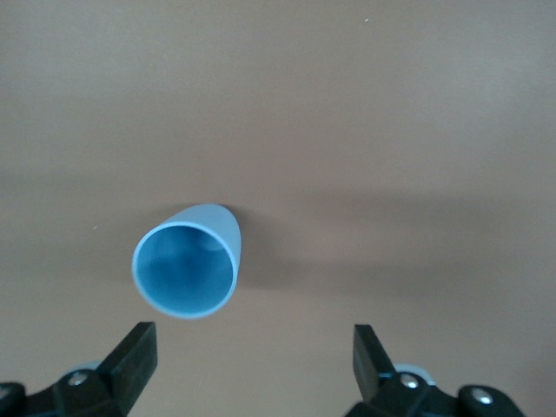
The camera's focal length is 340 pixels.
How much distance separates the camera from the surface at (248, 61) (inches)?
12.1in.
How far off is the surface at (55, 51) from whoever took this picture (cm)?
30.5cm.
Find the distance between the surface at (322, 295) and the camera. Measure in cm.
36.7cm.
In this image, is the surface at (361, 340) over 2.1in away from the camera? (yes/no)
Yes.
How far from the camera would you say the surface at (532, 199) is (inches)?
13.4in.
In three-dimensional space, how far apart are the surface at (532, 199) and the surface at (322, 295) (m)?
0.237m.
